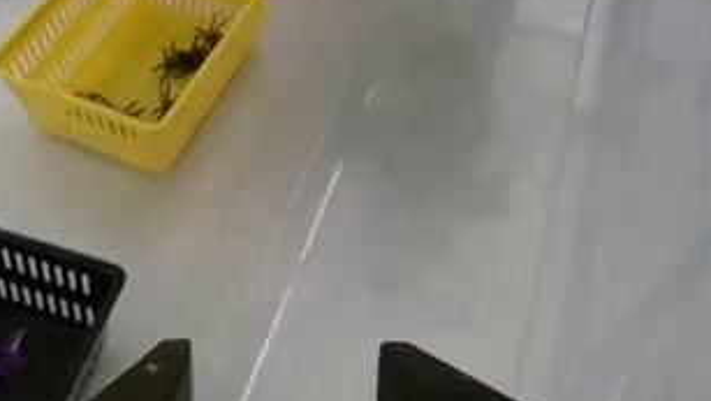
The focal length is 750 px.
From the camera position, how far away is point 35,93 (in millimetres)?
382

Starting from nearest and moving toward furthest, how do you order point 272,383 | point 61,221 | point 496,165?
point 272,383, point 61,221, point 496,165

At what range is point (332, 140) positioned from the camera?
0.448 meters

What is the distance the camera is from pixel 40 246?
31.9 cm

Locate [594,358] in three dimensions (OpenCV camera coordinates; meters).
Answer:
(0.113, 0.077, 0.383)

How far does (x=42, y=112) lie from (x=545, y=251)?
28.3 cm

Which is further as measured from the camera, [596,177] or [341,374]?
[596,177]

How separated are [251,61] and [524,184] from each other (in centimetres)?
18.2

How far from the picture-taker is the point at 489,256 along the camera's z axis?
0.411m

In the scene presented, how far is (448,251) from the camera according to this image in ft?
1.346

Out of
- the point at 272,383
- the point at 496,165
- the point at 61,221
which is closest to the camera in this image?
the point at 272,383

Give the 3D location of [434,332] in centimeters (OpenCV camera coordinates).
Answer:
(3.7, 6.6, 38.0)

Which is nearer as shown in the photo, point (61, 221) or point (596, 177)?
point (61, 221)

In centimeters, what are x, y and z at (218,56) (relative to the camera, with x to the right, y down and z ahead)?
(-7.5, -7.8, 40.5)

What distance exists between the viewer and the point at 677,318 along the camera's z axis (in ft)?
1.321

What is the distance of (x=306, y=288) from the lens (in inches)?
15.19

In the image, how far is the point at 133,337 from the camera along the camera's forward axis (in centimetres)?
35.7

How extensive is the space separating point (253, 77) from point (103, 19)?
104 mm

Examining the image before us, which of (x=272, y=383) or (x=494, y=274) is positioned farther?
(x=494, y=274)

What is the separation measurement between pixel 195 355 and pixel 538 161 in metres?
0.227

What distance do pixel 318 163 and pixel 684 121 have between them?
220mm

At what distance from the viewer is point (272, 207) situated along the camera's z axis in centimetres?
41.4

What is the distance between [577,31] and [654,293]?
196 mm
